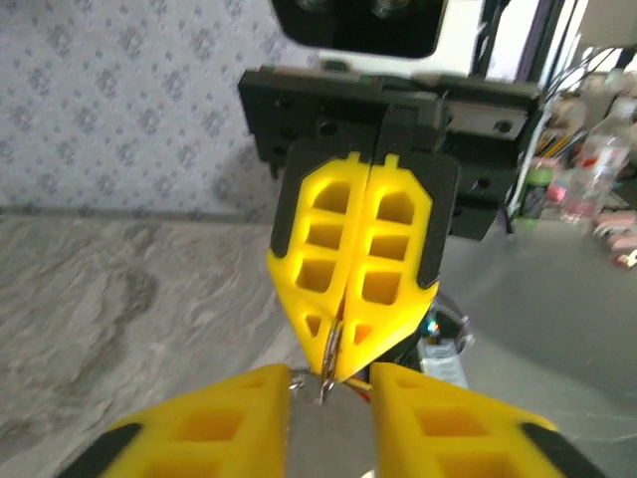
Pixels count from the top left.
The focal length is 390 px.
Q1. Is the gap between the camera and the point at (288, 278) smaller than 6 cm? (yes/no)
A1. No.

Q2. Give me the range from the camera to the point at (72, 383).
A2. Approximately 44.2 cm.

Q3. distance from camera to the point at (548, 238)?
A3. Approximately 70.9 cm.

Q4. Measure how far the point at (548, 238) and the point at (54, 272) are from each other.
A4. Approximately 83.8 cm.

